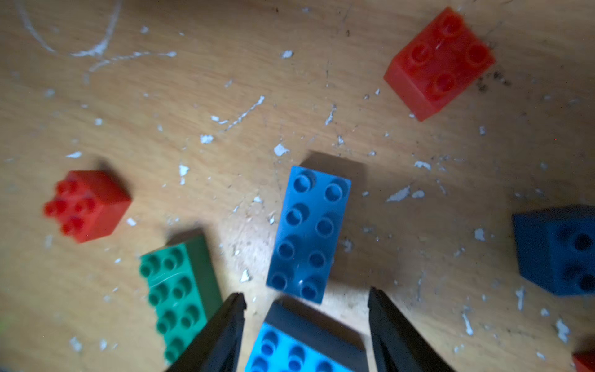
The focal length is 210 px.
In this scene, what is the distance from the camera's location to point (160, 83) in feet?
0.450

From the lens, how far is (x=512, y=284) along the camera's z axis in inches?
4.37

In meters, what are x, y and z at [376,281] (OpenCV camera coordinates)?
(0.045, 0.053, 0.123)

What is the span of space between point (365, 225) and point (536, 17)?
129 mm

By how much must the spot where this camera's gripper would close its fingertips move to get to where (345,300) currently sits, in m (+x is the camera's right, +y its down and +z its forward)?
(0.027, 0.014, 0.031)

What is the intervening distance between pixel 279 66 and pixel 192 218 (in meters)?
0.106

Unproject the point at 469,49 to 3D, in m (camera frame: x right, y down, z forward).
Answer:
(0.074, -0.055, 0.091)

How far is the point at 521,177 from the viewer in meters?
0.108

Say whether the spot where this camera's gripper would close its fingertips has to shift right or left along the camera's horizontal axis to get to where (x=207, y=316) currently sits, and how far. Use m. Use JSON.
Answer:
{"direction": "left", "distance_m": 0.055}

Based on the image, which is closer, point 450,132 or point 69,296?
point 450,132

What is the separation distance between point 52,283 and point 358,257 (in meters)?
0.231

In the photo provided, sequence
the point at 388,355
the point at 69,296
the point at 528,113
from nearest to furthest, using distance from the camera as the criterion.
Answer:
the point at 388,355 → the point at 528,113 → the point at 69,296

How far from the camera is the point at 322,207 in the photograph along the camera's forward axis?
0.106 metres

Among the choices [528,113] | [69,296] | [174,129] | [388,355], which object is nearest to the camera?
[388,355]

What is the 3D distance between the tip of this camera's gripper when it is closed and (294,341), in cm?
3.4

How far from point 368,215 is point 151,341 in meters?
0.174

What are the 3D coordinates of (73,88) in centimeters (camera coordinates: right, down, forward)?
(-16.1, -6.4, 14.8)

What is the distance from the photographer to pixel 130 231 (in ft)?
0.484

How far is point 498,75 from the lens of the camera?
0.107 meters

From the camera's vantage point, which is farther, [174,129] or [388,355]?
[174,129]

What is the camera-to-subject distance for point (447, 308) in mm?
117

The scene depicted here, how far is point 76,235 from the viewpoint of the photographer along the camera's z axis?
131 mm

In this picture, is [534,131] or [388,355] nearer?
[388,355]

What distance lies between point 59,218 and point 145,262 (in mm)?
68

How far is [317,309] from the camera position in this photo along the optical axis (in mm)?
130

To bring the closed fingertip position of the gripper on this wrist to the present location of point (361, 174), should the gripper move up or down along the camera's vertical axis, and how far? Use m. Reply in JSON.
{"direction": "up", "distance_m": 0.056}

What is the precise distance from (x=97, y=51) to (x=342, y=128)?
0.175 m
